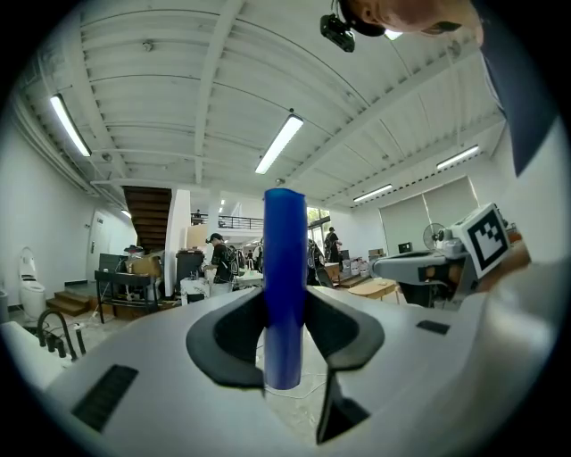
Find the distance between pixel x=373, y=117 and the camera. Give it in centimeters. Roughly 127.9 cm.
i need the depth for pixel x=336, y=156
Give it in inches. Roughly 91.6 in.
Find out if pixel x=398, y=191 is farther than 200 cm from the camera Yep.
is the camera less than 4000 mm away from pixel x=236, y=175 Yep.
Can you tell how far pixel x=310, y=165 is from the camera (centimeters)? Roughly 230.9 cm.
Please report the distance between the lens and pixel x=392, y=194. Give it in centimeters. Roughly 404.6 cm.
